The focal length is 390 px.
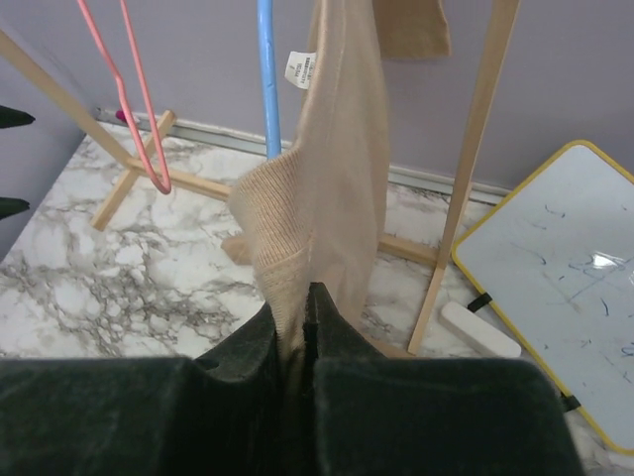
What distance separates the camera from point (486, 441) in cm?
3.0

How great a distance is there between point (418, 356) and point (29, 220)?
78.5cm

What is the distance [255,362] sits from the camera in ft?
0.243

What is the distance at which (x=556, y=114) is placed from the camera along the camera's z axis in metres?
0.449

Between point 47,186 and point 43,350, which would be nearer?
point 43,350

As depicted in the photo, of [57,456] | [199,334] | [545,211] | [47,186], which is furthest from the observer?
[47,186]

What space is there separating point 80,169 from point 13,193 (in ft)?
0.430

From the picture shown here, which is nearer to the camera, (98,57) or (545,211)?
(545,211)

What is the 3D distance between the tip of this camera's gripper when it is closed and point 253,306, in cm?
46.8

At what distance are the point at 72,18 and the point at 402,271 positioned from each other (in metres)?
0.660

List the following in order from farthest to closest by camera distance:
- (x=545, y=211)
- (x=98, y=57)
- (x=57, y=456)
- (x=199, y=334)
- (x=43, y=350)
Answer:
(x=98, y=57), (x=43, y=350), (x=199, y=334), (x=545, y=211), (x=57, y=456)

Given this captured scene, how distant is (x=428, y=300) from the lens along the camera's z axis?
52.8 cm

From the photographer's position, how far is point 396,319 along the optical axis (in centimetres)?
54.9

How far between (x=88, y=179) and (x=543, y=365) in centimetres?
84.4

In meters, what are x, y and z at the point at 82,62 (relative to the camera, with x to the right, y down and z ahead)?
(-0.451, -0.337, 0.735)

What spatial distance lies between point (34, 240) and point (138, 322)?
312mm

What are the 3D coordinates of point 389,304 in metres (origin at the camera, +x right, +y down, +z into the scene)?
(0.102, 0.093, 0.560)

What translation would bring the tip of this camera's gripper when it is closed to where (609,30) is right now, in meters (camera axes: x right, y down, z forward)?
(0.268, -0.207, 0.198)

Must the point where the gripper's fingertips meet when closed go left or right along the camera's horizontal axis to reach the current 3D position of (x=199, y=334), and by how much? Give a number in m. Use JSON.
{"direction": "left", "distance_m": 0.177}

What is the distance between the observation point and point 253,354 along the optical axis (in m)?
0.080

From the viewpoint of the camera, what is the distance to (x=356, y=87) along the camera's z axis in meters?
0.178

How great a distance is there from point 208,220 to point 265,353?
2.063ft

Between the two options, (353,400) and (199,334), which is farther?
(199,334)

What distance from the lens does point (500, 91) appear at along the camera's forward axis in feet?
1.473

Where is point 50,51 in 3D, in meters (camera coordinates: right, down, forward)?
(-0.515, -0.361, 0.739)

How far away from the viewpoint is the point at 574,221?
1.485 ft

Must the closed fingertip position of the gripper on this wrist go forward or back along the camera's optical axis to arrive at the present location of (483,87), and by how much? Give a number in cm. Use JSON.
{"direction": "forward", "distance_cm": 9.0}
